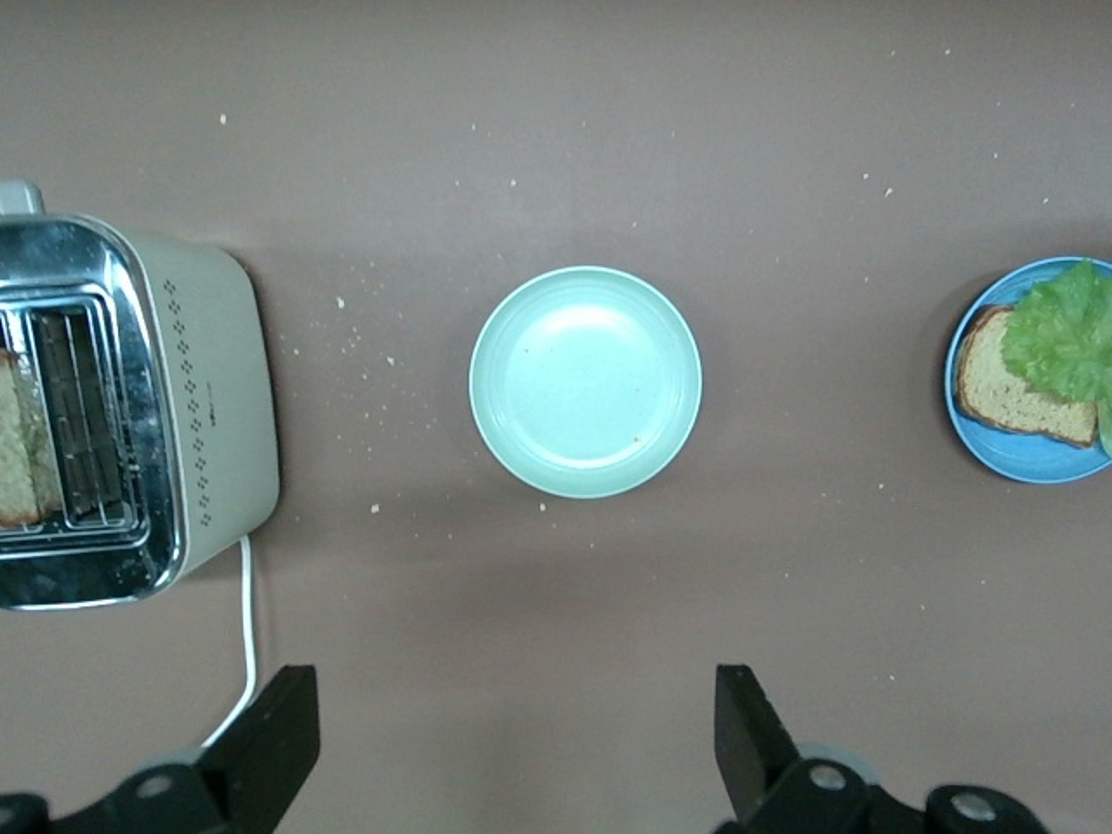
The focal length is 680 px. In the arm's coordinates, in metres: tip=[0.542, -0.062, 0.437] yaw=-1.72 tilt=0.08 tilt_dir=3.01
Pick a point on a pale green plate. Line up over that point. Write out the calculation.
Pale green plate: at (586, 384)
Where the gripper would land: (549, 411)
Error right in the image ≈ 0.033 m
Error up in the image ≈ 0.023 m
Image right, in the arm's axes = (cos(yaw), sin(yaw)) = (cos(-1.72), sin(-1.72)) = (-0.149, -0.989)
Image up, in the arm's axes = (-sin(yaw), cos(yaw)) = (0.989, -0.149)
Move = error right * image right + error up * image up = 0.033 * (-0.149, -0.989) + 0.023 * (0.989, -0.149) = (0.018, -0.036) m
Goal = tip + move = (0.542, -0.062) + (0.018, -0.036) = (0.560, -0.098) m
Length of the move = sqrt(0.018^2 + (-0.036)^2) = 0.040 m
Lined up to begin with (within 0.02 m)? 0.040 >= 0.02, so no
